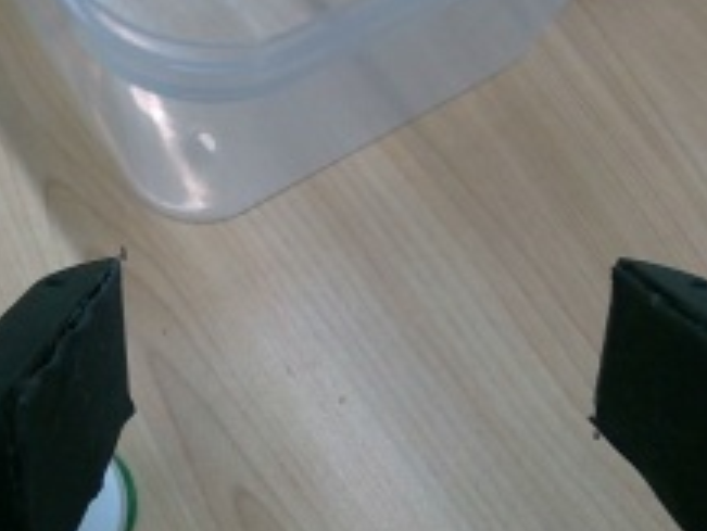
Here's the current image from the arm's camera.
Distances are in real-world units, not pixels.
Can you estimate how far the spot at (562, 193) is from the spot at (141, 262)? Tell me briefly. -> Around 0.154 m, point to point.
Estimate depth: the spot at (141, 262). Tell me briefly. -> Roughly 0.227 m from the viewpoint.
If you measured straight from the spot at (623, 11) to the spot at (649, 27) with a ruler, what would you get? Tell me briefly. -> Around 0.013 m, point to point.
